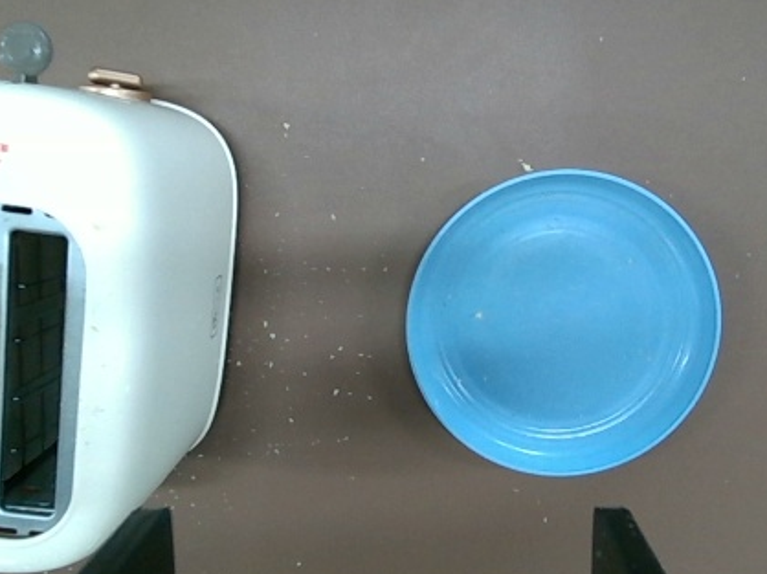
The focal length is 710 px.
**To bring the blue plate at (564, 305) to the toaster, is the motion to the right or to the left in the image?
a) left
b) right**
a) left

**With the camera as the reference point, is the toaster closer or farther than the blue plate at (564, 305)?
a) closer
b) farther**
a) closer

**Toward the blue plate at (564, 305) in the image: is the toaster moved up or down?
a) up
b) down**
b) down

